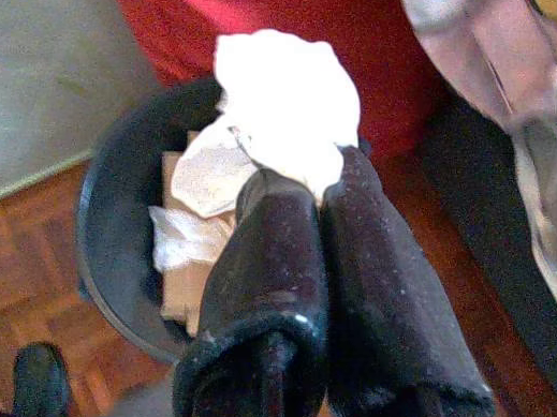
I need to know which is nearer the camera, the black bin located at (x=121, y=205) or the surface at (x=308, y=233).
Answer:
The surface at (x=308, y=233).
I need to know which is nearer the camera, the surface at (x=202, y=265) or the surface at (x=112, y=140).
Answer:
The surface at (x=112, y=140).
I need to know which is nearer the camera, the surface at (x=182, y=78) or the surface at (x=20, y=198).
Answer:
The surface at (x=182, y=78).
Looking at this photo, what's the depth of the surface at (x=43, y=110)? A rough figure will do.
Answer:
605 mm.
How long would a straight line from the surface at (x=20, y=198) to the black bin located at (x=121, y=205) be? A rough figure will do.
Answer:
386 mm.
The surface at (x=107, y=80) closer than 300 mm to the lens?
Answer:
No.
